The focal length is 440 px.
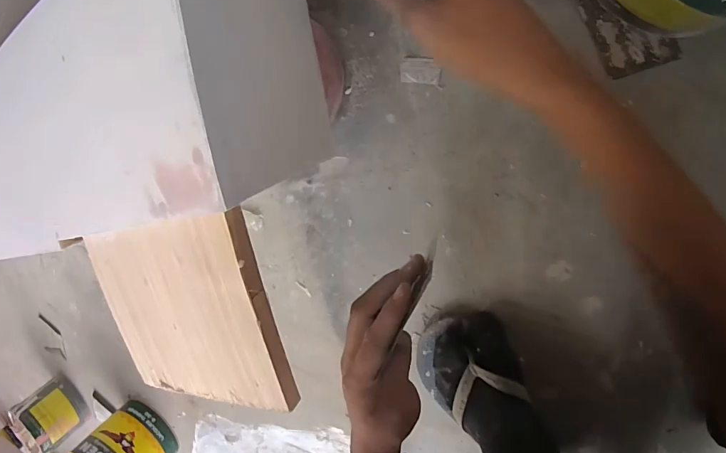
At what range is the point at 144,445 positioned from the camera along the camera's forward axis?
2.345 ft

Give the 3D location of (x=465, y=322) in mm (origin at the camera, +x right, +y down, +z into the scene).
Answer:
(112, 104, 459)

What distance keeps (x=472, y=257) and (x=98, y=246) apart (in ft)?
1.146

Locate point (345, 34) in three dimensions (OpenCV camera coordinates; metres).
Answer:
(-0.017, -0.191, 0.403)

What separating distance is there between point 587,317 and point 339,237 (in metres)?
0.284

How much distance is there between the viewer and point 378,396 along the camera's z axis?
300 mm

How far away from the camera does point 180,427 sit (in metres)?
0.786

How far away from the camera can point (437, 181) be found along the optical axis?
1.389 ft

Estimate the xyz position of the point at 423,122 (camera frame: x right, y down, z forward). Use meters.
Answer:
(0.058, -0.100, 0.411)

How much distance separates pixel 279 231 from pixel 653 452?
0.566m

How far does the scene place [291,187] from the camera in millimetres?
486

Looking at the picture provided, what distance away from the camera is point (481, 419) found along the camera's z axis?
0.440 m

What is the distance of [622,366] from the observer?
1.346 ft

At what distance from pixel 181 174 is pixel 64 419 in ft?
3.607

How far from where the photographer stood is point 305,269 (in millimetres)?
516

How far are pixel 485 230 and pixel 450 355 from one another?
14.2 centimetres

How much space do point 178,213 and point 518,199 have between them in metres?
0.304

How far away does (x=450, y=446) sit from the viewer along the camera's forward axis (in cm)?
53.1
